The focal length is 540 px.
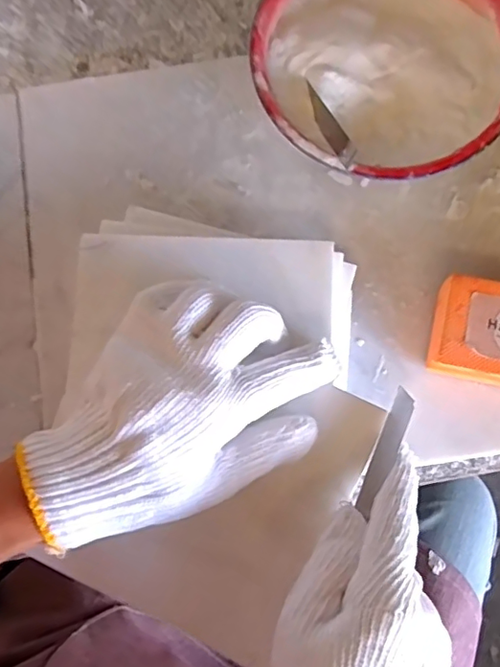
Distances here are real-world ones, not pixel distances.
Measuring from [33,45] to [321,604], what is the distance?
43.9 cm

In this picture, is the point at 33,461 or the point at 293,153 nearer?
the point at 33,461

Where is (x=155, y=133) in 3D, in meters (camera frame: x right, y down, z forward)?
(-0.066, -0.140, 0.392)

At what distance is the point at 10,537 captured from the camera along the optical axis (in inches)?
9.51

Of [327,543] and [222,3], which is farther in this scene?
[222,3]

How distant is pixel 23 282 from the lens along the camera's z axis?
37.9 centimetres

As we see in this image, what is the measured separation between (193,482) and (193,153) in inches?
9.36

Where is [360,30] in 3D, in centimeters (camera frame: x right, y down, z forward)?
(7.3, -19.7, 36.0)

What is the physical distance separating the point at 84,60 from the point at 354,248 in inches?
9.84

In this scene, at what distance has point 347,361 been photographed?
34.1cm

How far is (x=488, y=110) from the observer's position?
13.13 inches

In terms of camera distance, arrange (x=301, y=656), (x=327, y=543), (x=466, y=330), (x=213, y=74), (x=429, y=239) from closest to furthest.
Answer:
(x=301, y=656) < (x=327, y=543) < (x=466, y=330) < (x=429, y=239) < (x=213, y=74)

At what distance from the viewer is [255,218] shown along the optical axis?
1.242ft

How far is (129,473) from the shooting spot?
246 millimetres

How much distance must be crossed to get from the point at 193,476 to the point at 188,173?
0.724ft

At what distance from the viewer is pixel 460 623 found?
1.351ft

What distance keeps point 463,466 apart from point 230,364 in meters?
0.18

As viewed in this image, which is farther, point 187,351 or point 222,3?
point 222,3

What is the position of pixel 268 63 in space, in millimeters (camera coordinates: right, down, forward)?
(12, -170, 350)

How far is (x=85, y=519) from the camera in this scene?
246 millimetres

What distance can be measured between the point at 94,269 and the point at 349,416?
0.18m

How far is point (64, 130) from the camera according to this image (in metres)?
0.40

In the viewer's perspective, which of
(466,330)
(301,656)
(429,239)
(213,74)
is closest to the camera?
(301,656)
